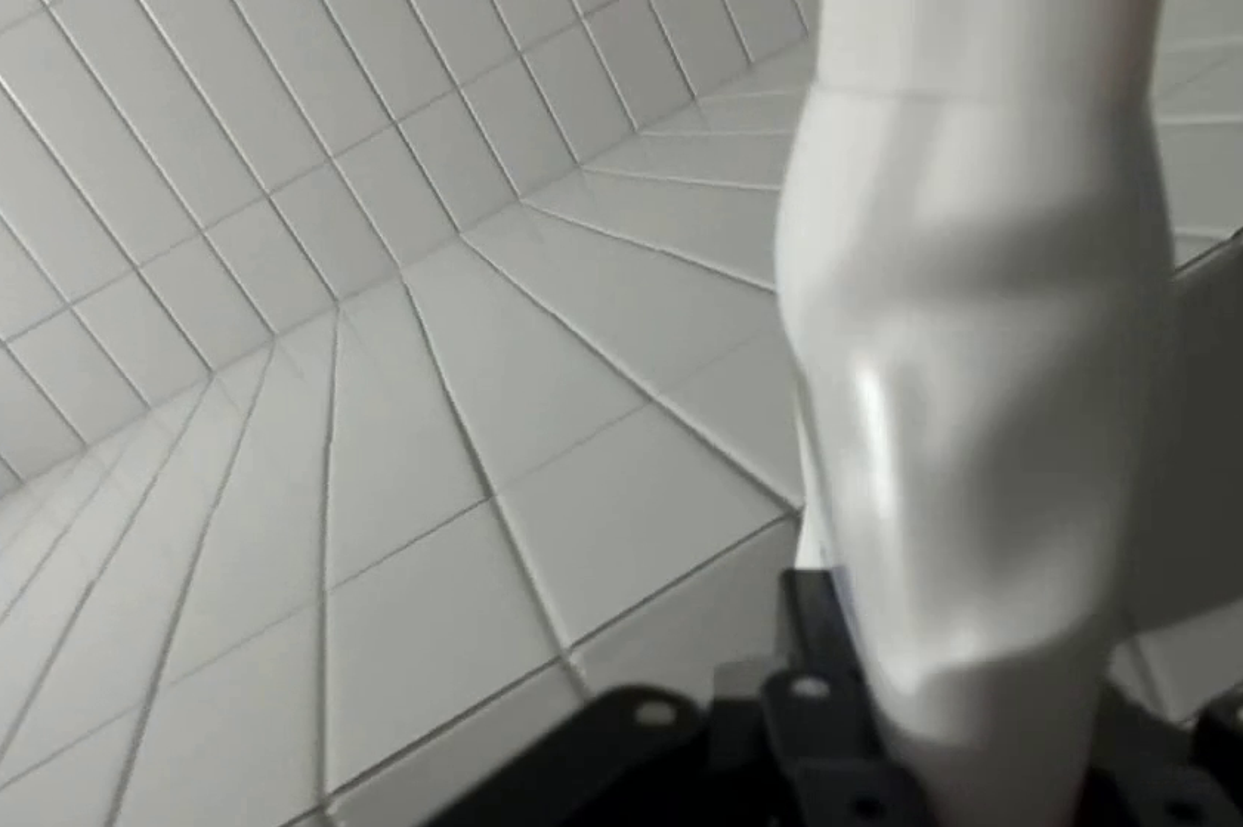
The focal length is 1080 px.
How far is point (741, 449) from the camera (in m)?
0.335
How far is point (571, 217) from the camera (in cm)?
84.5
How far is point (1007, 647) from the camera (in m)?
0.122
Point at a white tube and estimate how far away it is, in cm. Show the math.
Location: (968, 226)
Opposite edges: (810, 444), (1141, 444)
Apparent size = 1141 - 810 = 331 px
Real size ≈ 3.7 cm
Depth = focal length × real size / apparent size = 1080 × 3.7 / 331 = 12.1 cm
